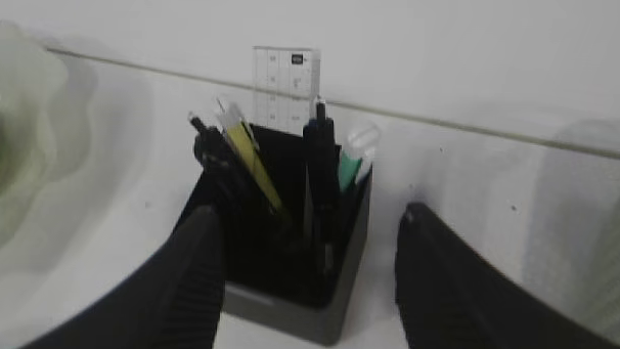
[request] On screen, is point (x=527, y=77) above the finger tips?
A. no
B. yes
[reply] B. yes
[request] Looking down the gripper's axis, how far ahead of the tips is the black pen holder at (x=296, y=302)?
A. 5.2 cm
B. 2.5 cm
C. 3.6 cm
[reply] A. 5.2 cm
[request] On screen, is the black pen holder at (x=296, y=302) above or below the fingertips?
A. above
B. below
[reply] B. below
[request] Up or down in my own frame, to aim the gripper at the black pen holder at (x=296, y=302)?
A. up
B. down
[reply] B. down
